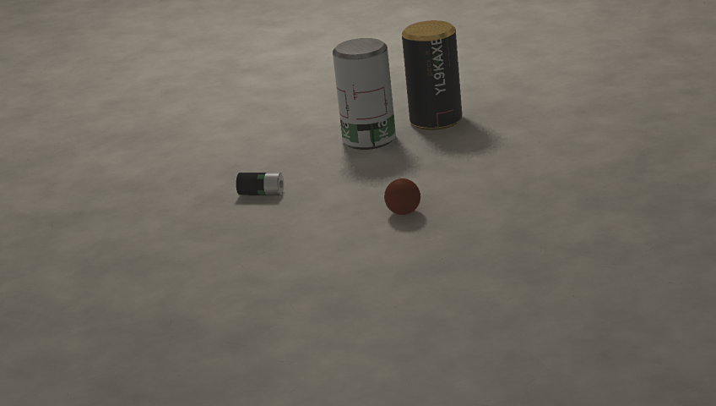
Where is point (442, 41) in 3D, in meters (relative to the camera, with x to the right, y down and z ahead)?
(0.102, -0.193, 1.809)

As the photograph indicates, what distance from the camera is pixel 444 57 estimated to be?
1817mm

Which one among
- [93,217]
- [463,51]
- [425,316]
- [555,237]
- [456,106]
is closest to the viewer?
[425,316]

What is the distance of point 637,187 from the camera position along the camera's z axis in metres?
1.649

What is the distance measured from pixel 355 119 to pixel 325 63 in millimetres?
332

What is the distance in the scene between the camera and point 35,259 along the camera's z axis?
1.638 metres

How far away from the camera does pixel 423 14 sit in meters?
2.275

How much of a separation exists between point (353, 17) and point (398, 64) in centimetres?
24.1

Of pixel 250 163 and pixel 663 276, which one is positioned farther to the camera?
pixel 250 163

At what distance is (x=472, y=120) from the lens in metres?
1.873

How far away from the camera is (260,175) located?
1719 millimetres

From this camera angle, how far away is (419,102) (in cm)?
184.4

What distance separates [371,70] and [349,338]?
46.3 cm

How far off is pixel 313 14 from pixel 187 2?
246 millimetres

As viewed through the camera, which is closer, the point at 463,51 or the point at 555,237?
the point at 555,237

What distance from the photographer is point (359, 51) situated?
5.842 feet

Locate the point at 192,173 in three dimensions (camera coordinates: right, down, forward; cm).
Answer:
(-19.8, -3.5, 180.9)
